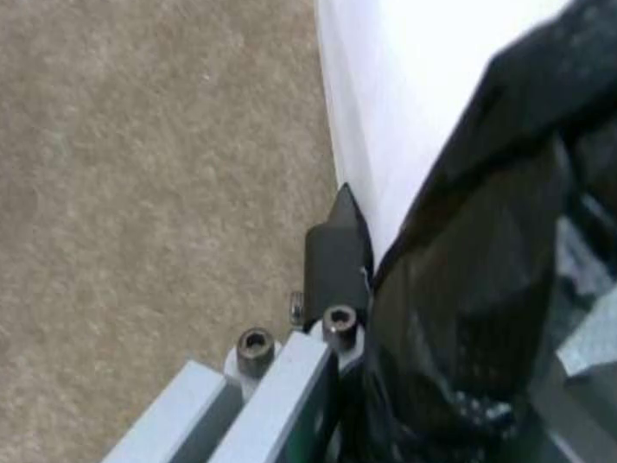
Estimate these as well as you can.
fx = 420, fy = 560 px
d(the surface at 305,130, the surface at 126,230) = 16.0 centimetres
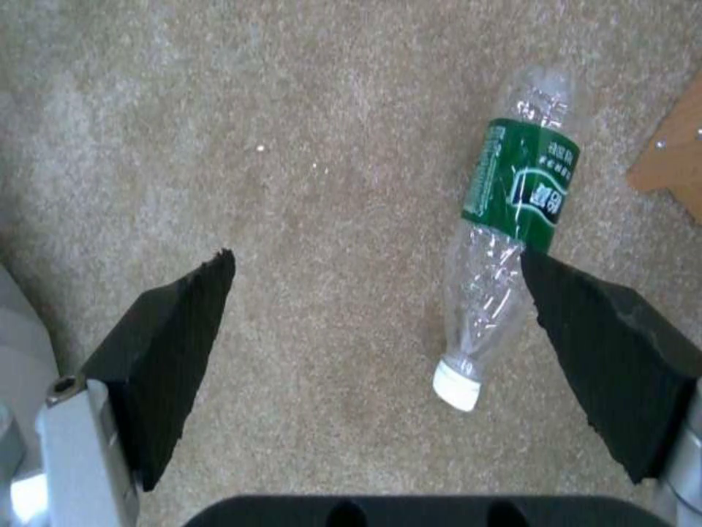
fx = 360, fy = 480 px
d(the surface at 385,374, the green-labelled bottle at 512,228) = 13.3 centimetres
